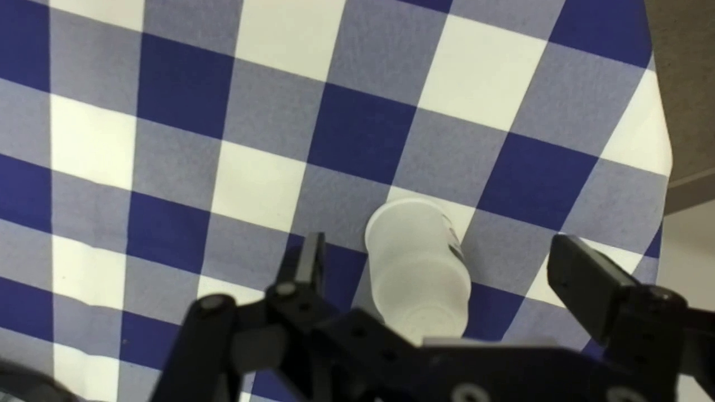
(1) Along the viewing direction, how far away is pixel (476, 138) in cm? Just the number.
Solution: 19.3
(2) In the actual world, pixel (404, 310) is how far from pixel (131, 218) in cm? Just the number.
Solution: 16.3
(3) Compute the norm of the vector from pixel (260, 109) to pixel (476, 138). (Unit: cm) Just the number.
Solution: 10.4
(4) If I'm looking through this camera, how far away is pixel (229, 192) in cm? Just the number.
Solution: 21.4
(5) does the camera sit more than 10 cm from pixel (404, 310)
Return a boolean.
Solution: True
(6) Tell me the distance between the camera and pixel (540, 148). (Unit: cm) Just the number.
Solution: 19.2
